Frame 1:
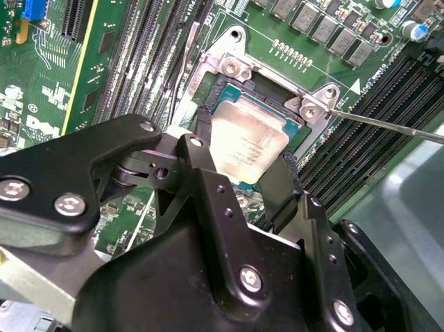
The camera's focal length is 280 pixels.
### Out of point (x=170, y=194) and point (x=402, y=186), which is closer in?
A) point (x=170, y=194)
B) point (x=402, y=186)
A) point (x=170, y=194)

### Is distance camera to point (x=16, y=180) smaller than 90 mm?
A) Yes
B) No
A) Yes

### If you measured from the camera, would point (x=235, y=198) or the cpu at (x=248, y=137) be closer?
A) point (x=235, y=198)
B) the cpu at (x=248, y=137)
A) point (x=235, y=198)

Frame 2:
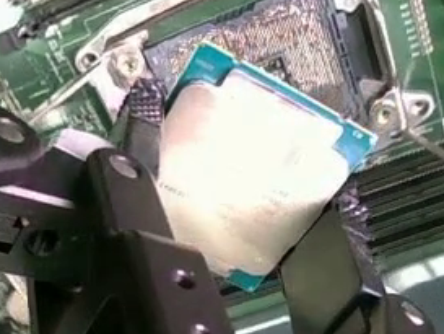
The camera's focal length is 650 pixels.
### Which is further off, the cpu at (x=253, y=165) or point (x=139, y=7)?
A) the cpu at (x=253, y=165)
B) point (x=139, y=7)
B) point (x=139, y=7)

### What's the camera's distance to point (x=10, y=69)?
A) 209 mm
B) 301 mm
A) 209 mm

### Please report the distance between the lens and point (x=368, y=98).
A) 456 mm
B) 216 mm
B) 216 mm

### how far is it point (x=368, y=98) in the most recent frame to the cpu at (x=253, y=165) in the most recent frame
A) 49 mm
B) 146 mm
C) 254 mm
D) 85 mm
D) 85 mm

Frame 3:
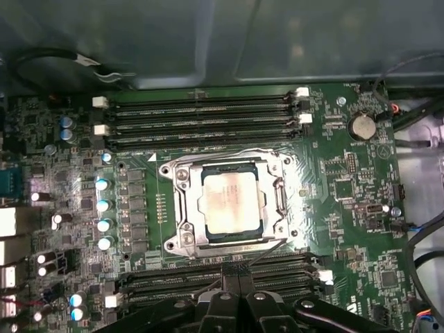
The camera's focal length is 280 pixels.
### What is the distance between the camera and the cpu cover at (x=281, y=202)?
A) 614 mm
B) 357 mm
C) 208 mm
C) 208 mm

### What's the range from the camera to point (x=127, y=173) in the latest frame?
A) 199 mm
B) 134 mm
A) 199 mm

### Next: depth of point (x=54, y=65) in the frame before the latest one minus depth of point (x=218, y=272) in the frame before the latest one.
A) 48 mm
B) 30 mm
A) 48 mm

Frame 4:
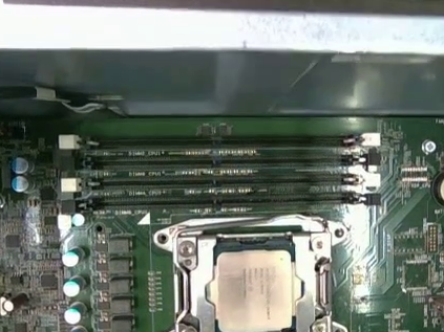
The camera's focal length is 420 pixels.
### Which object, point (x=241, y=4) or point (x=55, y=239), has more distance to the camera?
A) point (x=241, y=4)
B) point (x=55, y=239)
B) point (x=55, y=239)

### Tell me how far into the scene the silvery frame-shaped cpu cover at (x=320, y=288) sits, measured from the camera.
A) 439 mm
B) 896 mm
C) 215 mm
C) 215 mm

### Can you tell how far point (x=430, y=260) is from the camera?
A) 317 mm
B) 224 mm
B) 224 mm

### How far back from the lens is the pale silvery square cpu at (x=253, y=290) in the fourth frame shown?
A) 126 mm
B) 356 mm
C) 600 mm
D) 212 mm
D) 212 mm

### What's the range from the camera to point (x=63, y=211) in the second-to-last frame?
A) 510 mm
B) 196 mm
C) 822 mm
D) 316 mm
B) 196 mm

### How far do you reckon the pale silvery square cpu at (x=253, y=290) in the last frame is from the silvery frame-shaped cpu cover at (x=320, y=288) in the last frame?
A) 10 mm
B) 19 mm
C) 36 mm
C) 36 mm

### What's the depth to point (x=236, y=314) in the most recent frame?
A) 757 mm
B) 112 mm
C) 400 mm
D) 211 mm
D) 211 mm

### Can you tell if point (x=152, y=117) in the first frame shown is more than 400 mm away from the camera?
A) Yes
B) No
B) No

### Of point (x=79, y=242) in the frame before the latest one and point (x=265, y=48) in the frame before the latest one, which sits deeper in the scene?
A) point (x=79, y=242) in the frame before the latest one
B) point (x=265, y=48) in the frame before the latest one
A) point (x=79, y=242) in the frame before the latest one

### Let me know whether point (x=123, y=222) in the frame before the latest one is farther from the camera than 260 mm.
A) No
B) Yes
A) No

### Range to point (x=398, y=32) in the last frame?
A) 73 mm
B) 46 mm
A) 73 mm

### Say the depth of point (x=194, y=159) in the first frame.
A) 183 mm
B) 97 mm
B) 97 mm

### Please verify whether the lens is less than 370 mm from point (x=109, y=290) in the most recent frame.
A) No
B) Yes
B) Yes

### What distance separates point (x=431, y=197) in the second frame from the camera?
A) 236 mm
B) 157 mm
A) 236 mm

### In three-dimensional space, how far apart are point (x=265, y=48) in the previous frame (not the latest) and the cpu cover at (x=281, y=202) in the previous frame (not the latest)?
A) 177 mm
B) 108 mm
B) 108 mm

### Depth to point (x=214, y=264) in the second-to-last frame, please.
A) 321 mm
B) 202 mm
B) 202 mm

